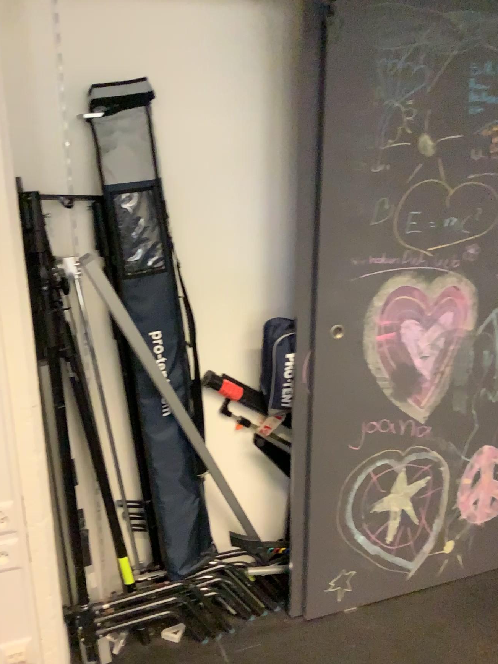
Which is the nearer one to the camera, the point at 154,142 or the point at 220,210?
the point at 154,142

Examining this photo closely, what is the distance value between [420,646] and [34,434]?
4.75 ft

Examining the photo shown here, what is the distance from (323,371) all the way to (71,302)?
2.66 ft

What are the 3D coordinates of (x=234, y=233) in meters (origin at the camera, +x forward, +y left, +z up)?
(2.00, 0.05, 0.32)

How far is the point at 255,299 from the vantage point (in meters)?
2.09

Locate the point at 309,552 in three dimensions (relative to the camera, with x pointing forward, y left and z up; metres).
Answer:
(2.10, -0.21, -0.76)

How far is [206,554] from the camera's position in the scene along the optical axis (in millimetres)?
2143

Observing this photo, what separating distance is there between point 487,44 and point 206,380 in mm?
1354

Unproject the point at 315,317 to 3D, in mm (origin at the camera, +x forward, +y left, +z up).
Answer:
(1850, -201, 45)

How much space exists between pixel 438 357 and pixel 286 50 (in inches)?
43.5

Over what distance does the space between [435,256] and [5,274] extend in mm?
1280

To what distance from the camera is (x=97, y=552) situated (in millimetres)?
2054

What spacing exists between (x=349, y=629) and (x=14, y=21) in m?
2.16

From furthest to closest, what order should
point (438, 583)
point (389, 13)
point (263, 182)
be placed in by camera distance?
point (438, 583) > point (263, 182) > point (389, 13)

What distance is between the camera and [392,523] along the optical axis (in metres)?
2.18

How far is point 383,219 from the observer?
1.84 m

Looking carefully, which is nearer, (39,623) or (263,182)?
(39,623)

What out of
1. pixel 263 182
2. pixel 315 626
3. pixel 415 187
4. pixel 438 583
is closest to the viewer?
pixel 415 187

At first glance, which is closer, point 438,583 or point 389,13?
point 389,13

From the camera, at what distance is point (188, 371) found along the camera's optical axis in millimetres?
2003

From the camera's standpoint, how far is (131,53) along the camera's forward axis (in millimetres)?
1738

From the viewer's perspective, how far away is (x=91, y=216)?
1830 mm

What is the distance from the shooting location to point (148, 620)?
205 centimetres
